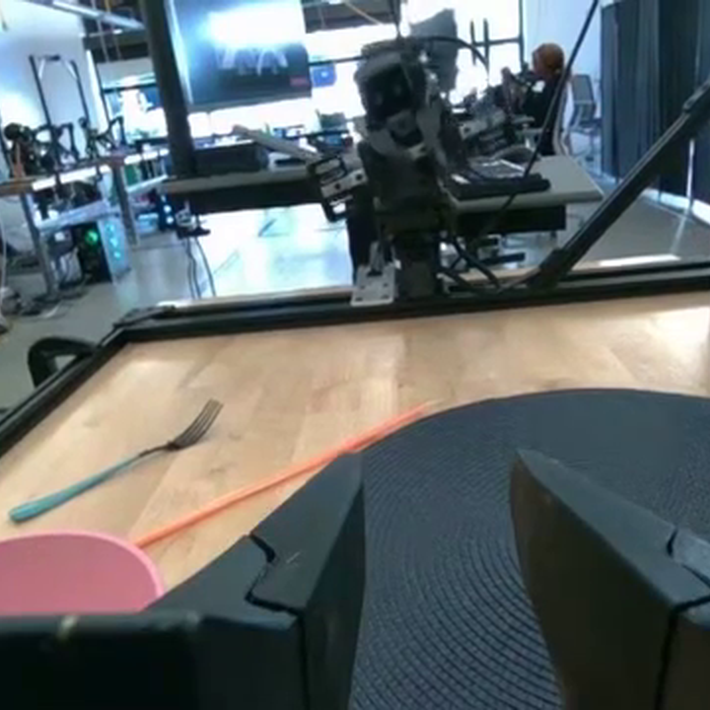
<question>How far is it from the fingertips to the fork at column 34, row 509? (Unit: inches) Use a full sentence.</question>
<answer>From the fingertips, the distance to the fork at column 34, row 509 comes to 16.7 in.</answer>
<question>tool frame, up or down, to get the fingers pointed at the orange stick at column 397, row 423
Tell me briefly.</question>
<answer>Move the gripper down.</answer>
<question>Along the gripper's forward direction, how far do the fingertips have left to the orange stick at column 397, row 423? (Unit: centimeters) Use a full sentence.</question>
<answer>The remaining forward travel before the fingers are even with the orange stick at column 397, row 423 is 37.1 cm.</answer>
